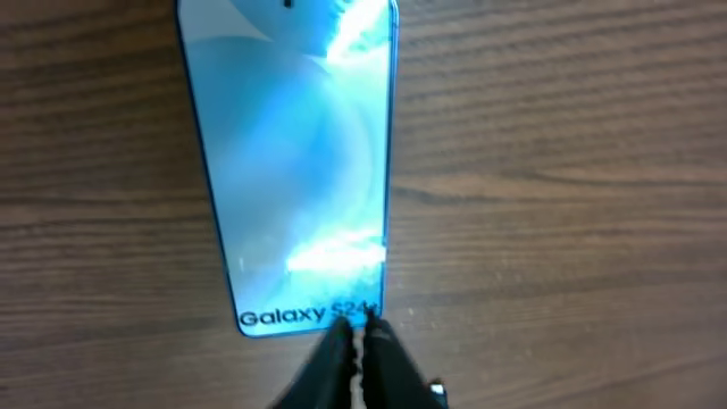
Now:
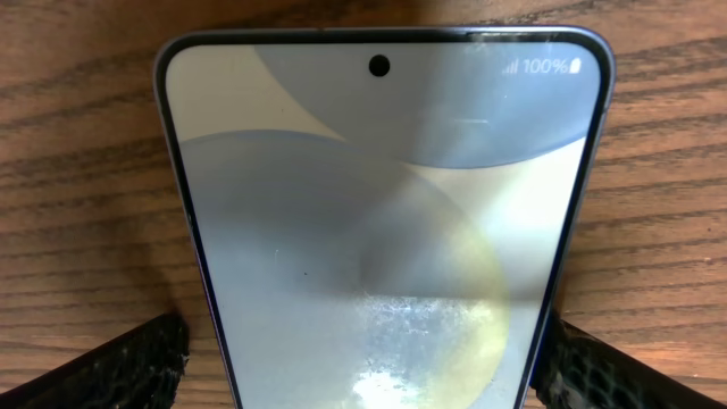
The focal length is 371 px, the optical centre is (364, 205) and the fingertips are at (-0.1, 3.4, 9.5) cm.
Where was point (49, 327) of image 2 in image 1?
[85, 184]
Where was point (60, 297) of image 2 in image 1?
[96, 160]
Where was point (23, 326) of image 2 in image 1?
[67, 184]
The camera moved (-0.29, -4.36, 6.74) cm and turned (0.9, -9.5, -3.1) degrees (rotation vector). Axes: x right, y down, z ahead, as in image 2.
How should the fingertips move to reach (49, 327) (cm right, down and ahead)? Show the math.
Match in image 1: (85, 184)
Lens distortion: small
With the camera's turn undone = (85, 184) rotated by (-0.9, 9.5, 3.1) degrees = (173, 180)
Shift in y = 180 - 327 = -147 px
Pixels from centre = 180 - 205 = -25 px
Depth = (focal length × move down - pixels from centre × move ahead) / shift = (371 × (-4.36) - (-25) × 6.74) / (-147) = (-1617.56 - (-168.5)) / (-147) = -1449.06 / (-147) = 9.9 cm
Right of the camera = (x - centre x) × depth / focal length = (49 - 364) × 9.9 / 371 = -8.4 cm
Down from the camera = (y - centre y) × depth / focal length = (327 - 205) × 9.9 / 371 = 3.3 cm
From the fingertips = (right, down, depth) - fingertips = (-8.4, 3.3, 9.9) - (-0.1, 3.4, 9.5) = (-8.3, -0.1, 0.4) cm
Between the fingers? no
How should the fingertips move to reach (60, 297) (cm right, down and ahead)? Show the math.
Match in image 1: (96, 160)
Lens distortion: small
With the camera's turn undone = (96, 160) rotated by (-0.9, 9.5, 3.1) degrees = (183, 158)
Shift in y = 158 - 297 = -139 px
Pixels from centre = 158 - 205 = -47 px
Depth = (focal length × move down - pixels from centre × move ahead) / shift = (371 × (-4.36) - (-47) × 6.74) / (-139) = (-1617.56 - (-316.78)) / (-139) = -1300.78 / (-139) = 9.4 cm
Right of the camera = (x - centre x) × depth / focal length = (60 - 364) × 9.4 / 371 = -7.7 cm
Down from the camera = (y - centre y) × depth / focal length = (297 - 205) × 9.4 / 371 = 2.3 cm
From the fingertips = (right, down, depth) - fingertips = (-7.7, 2.3, 9.4) - (-0.1, 3.4, 9.5) = (-7.6, -1.1, -0.1) cm
Between the fingers? no
